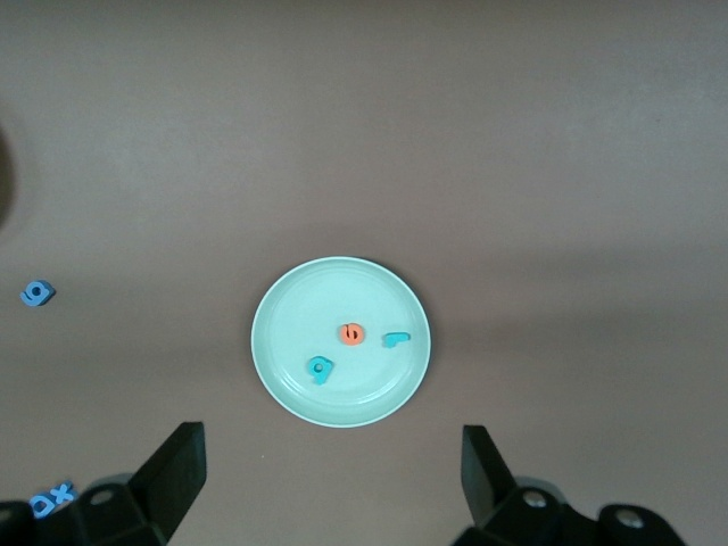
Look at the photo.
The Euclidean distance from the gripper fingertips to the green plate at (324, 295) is 33.5 cm.
